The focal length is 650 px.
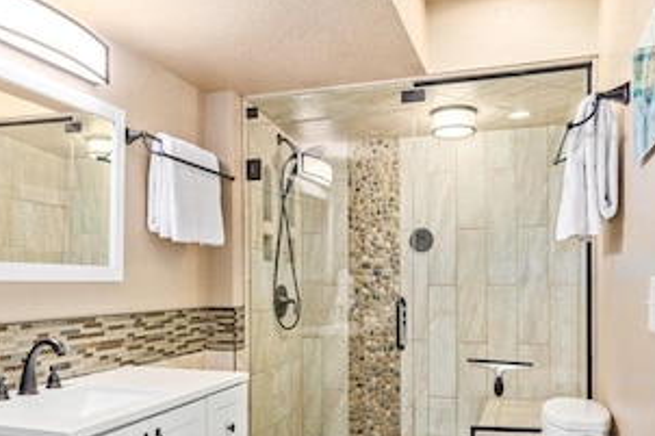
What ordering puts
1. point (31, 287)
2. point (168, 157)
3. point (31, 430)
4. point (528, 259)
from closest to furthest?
point (31, 430) → point (31, 287) → point (168, 157) → point (528, 259)

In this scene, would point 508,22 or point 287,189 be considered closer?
point 508,22

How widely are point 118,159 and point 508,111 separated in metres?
1.83

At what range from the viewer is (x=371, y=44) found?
2685 millimetres

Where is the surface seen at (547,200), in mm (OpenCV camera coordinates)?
(1031, -69, 3198)

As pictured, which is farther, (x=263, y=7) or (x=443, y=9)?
(x=443, y=9)

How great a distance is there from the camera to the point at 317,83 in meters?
3.16

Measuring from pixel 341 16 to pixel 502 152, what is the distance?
126 cm

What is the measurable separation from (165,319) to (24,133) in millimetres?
1060

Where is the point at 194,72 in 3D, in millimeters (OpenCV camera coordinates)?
(-612, -648, 2951)

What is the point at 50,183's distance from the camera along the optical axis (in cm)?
214

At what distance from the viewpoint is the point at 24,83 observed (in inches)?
79.1

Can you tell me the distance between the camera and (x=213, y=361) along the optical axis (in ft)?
10.2

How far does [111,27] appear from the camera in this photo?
243 centimetres

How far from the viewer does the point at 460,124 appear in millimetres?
3299

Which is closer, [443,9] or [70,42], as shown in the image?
[70,42]

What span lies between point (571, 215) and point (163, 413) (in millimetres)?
1489

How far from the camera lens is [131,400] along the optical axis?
1922 millimetres

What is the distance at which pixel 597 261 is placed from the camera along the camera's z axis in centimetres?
279

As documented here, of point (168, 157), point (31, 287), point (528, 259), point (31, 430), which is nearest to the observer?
point (31, 430)

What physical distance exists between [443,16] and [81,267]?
76.1 inches

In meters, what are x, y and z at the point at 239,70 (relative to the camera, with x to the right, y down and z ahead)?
(-0.40, -0.65, 2.93)

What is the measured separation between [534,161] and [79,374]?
2282 millimetres
